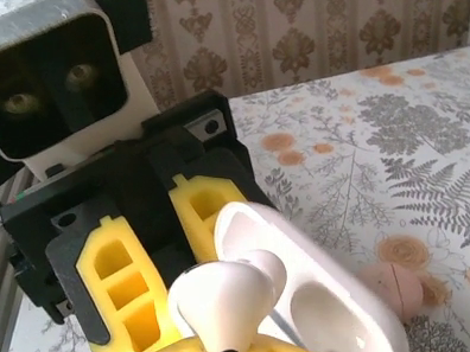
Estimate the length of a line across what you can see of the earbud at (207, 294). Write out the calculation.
True span ≈ 1.6 cm
Opposite edges: (177, 278), (260, 322)
Span in pixels = √((260 − 177)² + (322 − 278)²) = 94 px
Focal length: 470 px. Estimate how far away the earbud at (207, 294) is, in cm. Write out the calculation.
Distance = focal length × true span ÷ span in pixels = 470 × 1.6 ÷ 94 = 8.0 cm
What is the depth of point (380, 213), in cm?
41.4
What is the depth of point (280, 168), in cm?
49.8
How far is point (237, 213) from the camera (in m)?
0.120
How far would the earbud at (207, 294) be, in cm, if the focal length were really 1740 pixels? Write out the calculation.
Distance = focal length × true span ÷ span in pixels = 1740 × 1.6 ÷ 94 = 29.6 cm
